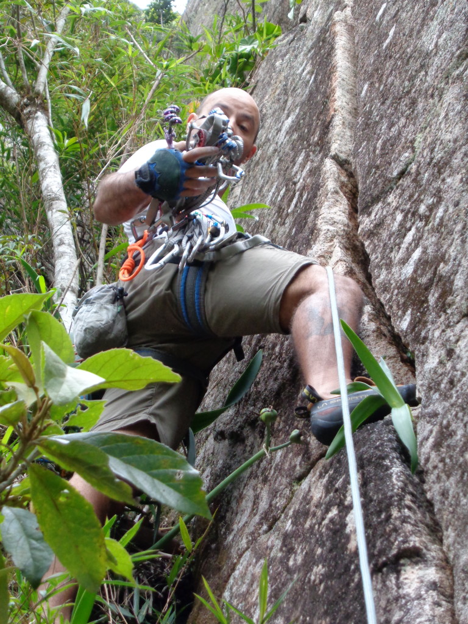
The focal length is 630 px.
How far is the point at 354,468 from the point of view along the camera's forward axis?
1140 millimetres

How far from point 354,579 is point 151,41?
7.24 metres

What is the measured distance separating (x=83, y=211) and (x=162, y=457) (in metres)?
3.50

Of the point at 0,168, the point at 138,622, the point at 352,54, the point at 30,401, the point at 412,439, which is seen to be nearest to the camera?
the point at 30,401

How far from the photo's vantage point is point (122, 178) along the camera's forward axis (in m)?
2.07

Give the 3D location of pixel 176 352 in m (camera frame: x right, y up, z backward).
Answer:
(-0.19, -0.13, -2.04)

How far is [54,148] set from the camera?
161 inches

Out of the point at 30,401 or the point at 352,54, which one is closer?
the point at 30,401

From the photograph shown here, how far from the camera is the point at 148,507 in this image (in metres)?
2.20

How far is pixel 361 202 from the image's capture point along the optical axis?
2.20 metres

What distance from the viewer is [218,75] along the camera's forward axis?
4.79 m

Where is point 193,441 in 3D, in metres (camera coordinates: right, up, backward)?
(-0.13, -0.43, -2.08)

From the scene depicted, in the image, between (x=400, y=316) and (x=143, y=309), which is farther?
(x=143, y=309)

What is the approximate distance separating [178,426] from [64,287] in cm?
151

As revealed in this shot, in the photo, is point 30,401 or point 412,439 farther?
point 412,439

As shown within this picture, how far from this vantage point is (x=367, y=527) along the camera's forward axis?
1.26 m

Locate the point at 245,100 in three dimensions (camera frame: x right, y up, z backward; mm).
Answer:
(46, 871, -2580)

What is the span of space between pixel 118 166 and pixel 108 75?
0.94 m

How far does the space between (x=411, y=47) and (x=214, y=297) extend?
1.24m

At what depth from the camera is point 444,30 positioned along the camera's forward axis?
2.06 meters

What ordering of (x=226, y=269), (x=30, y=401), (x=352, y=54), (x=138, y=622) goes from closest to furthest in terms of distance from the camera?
(x=30, y=401)
(x=138, y=622)
(x=226, y=269)
(x=352, y=54)

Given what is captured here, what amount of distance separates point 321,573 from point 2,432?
1.57 metres

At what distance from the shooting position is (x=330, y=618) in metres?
1.19
